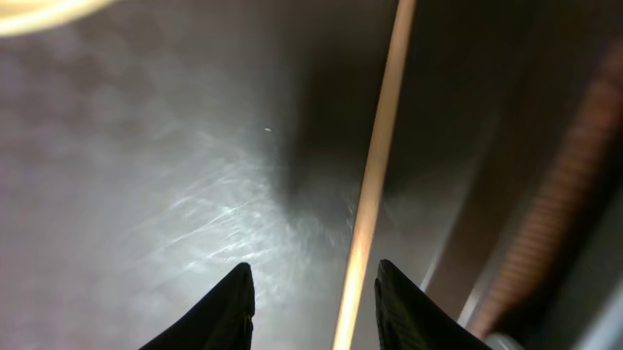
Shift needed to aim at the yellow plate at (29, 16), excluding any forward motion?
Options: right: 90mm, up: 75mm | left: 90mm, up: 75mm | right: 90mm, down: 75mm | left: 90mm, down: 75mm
left: 90mm, up: 75mm

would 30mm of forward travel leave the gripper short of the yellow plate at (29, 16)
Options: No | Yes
Yes

